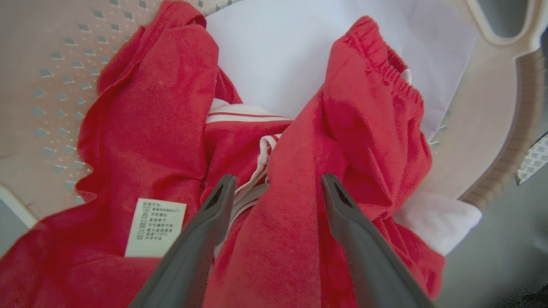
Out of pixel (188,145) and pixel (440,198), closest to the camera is pixel (440,198).
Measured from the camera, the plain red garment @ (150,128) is 15.5 cm away.
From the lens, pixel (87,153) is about 16.3 cm away.
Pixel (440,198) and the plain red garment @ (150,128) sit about 20.0 cm from each other.
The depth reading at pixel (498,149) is 11.6 cm.
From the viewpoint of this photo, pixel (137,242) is 11.7 cm away.
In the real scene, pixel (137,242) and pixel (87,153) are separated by 10.1 cm, point to point.
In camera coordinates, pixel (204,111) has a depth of 15.8 cm.
